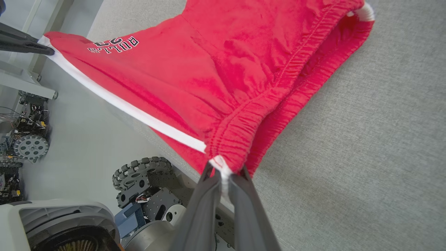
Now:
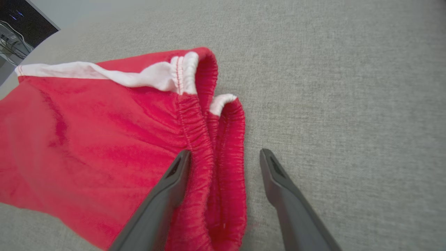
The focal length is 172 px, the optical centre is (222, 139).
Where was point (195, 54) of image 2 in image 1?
out of view
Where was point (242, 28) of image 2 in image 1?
out of view
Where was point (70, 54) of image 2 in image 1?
out of view
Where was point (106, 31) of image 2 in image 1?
out of view
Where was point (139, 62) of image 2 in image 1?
out of view
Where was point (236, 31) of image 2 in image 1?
out of view
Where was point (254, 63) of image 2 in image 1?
out of view
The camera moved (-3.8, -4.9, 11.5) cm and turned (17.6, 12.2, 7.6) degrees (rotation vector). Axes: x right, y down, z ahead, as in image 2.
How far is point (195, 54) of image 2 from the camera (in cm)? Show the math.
Match in image 1: out of view, so can't triangulate
Depth by eye ≈ 10.1 cm
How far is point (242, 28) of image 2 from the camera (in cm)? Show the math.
Match in image 1: out of view, so can't triangulate
Depth by eye ≈ 17.3 cm
